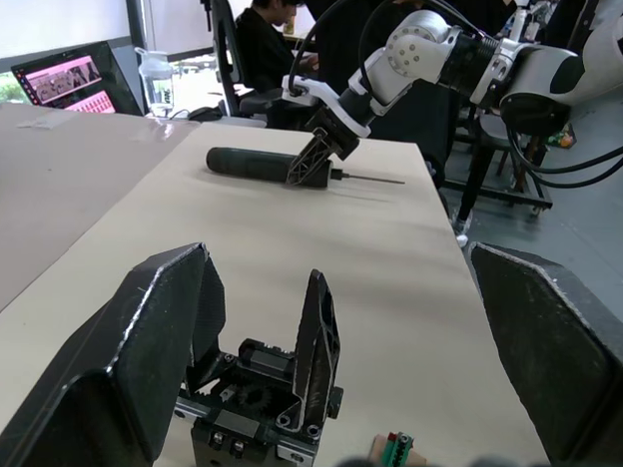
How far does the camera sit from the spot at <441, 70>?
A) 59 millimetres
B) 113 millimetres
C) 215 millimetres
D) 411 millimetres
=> D
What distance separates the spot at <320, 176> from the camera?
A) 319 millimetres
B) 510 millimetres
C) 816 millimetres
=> B
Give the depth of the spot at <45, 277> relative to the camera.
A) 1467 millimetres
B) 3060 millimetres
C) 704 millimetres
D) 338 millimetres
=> D
